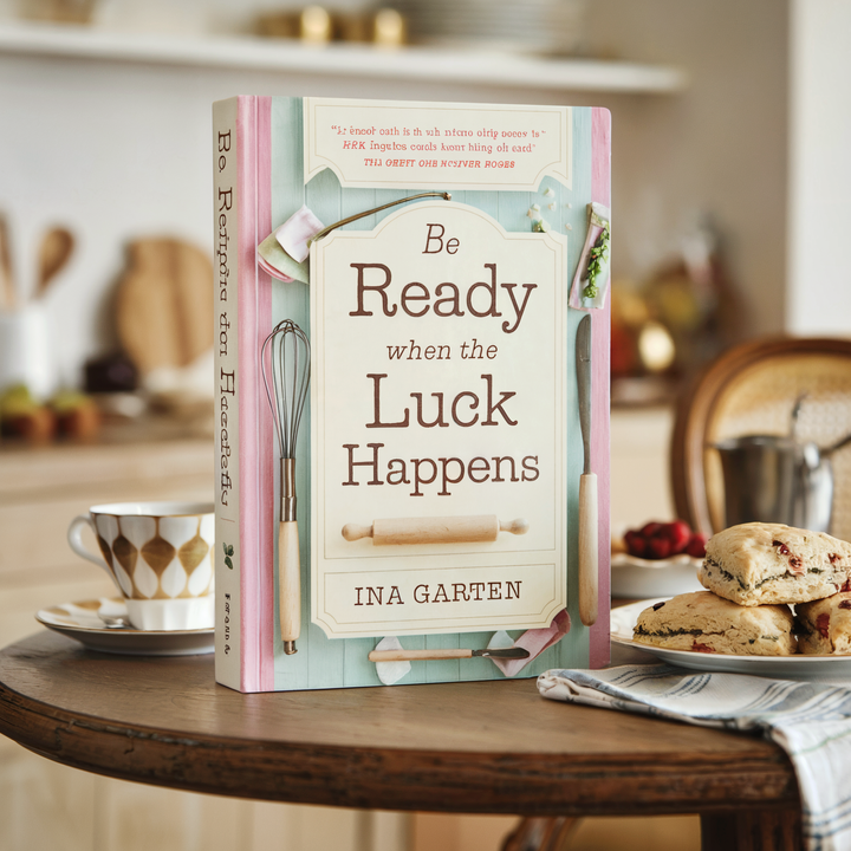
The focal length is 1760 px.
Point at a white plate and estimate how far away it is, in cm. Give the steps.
Location: (121, 637)
Edge pixels: (38, 614), (213, 649)
Span in the image = √((213 − 38)² + (649 − 614)²) = 178 px
Actual span ≈ 8.9 cm
Distance = focal length × actual span / span in the image = 1760 × 8.9 / 178 = 88.0 cm
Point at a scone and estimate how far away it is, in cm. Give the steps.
Location: (716, 627)
Edge pixels: (638, 621), (792, 632)
Span in the image = √((792 − 638)² + (632 − 621)²) = 154 px
Actual span ≈ 7.0 cm
Distance = focal length × actual span / span in the image = 1760 × 7.0 / 154 = 80.0 cm
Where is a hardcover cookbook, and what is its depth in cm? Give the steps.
Location: (411, 390)
Edge pixels: (402, 683), (411, 102)
Span in the image = √((411 − 402)² + (683 − 102)²) = 581 px
Actual span ≈ 26.8 cm
Distance = focal length × actual span / span in the image = 1760 × 26.8 / 581 = 81.2 cm
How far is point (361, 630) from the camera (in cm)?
80.1
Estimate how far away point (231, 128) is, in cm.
79.7
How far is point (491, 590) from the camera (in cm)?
82.0
